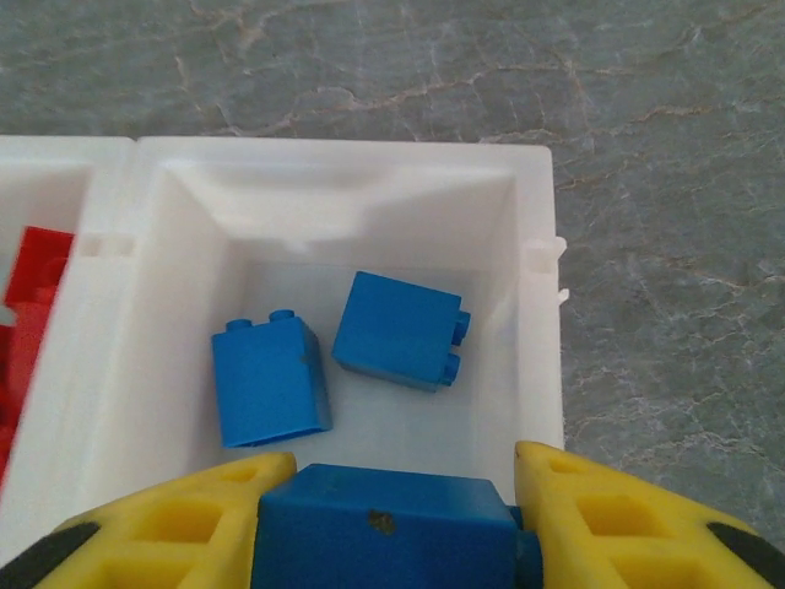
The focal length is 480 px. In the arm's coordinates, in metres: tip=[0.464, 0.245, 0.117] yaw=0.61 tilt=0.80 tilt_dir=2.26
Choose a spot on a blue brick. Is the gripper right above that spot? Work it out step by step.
Blue brick: at (386, 538)
Where the gripper would land: (399, 470)
Gap right in the picture ≈ 0.001 m
Gap up in the picture ≈ -0.008 m
Picture right, in the arm's axes = (cos(yaw), sin(yaw)) = (cos(0.61), sin(0.61)) = (0.820, 0.573)
Picture up, in the arm's axes = (-sin(yaw), cos(yaw)) = (-0.573, 0.820)
Move = gap right * picture right + gap up * picture up = 0.001 * (0.820, 0.573) + (-0.008) * (-0.573, 0.820) = (0.005, -0.006) m
New position = tip + move = (0.464, 0.245) + (0.005, -0.006) = (0.469, 0.239) m
Length of the move = sqrt(0.005^2 + (-0.006)^2) = 0.008 m
Lined up (within 0.02 m)? 0.008 < 0.02, so yes
